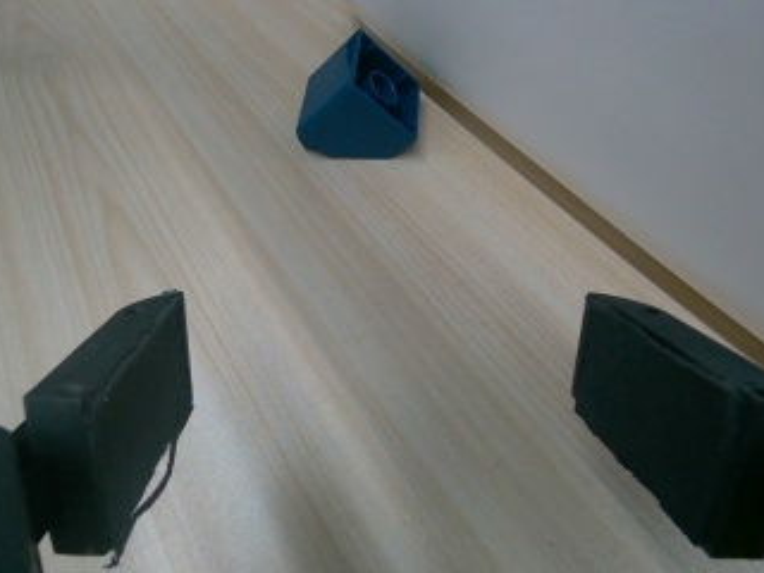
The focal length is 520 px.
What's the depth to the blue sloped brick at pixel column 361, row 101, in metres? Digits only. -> 0.172
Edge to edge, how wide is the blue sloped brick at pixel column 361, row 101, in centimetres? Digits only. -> 4.4
